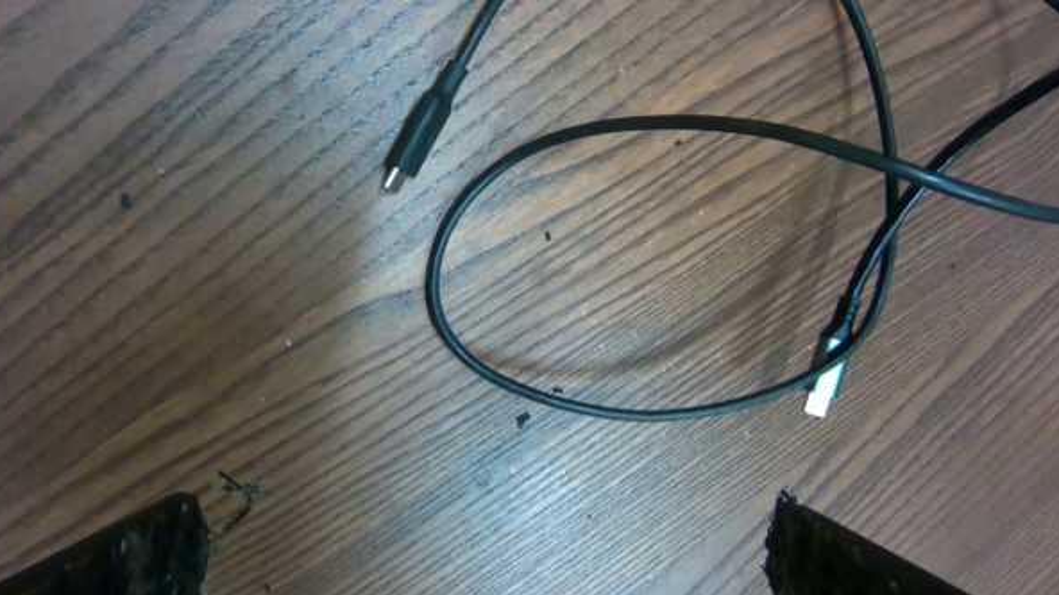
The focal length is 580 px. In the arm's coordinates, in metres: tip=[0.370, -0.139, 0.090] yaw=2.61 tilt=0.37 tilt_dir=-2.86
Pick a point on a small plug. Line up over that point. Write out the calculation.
Small plug: at (428, 117)
Going straight down, the gripper lands at: (414, 370)
Gap right in the image ≈ 0.005 m
Gap up in the image ≈ 0.078 m
Image right, in the arm's axes = (cos(yaw), sin(yaw)) = (cos(2.61), sin(2.61)) = (-0.862, 0.507)
Image up, in the arm's axes = (-sin(yaw), cos(yaw)) = (-0.507, -0.862)
Move = gap right × image right + gap up × image up = 0.005 × (-0.862, 0.507) + 0.078 × (-0.507, -0.862) = (-0.044, -0.065) m
Target = tip + move = (0.370, -0.139) + (-0.044, -0.065) = (0.326, -0.204) m
Length of the move = √((-0.044)² + (-0.065)²) = 0.078 m
Already lined up (within 0.02 m)? 0.078 ≥ 0.02, so no
